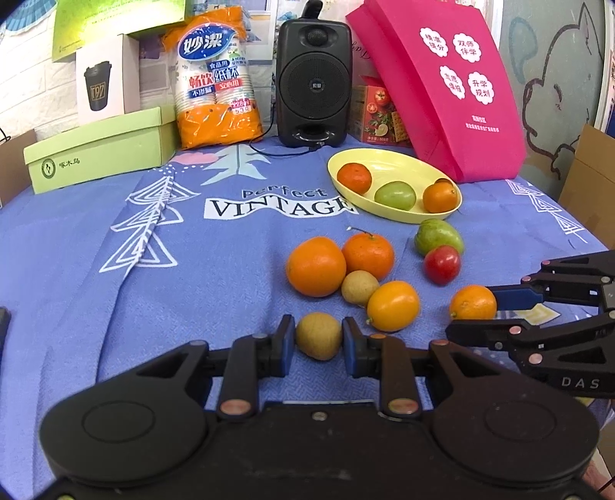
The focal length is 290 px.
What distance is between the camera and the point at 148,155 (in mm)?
359

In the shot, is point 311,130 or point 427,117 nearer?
point 427,117

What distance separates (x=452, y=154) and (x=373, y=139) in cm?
17.1

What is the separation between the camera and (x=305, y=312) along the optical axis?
189mm

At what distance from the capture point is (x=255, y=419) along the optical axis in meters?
0.055

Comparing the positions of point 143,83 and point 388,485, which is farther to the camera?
point 143,83

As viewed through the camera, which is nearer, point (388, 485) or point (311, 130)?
point (388, 485)

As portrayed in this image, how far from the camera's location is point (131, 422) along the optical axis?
1.80 inches

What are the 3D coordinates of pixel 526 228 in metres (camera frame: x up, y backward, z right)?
(0.035, -0.323, 0.292)

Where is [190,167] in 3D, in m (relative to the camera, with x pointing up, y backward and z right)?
(0.126, -0.378, -0.187)

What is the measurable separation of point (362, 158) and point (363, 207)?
14.3cm

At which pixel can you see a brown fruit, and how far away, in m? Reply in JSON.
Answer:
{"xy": [318, 335], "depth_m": 0.143}

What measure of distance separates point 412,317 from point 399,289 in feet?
0.070

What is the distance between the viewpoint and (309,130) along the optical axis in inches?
18.06

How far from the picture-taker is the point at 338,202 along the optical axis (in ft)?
1.046

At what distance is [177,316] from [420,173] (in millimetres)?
383

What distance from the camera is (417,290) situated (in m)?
0.216

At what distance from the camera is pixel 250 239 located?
0.815 feet
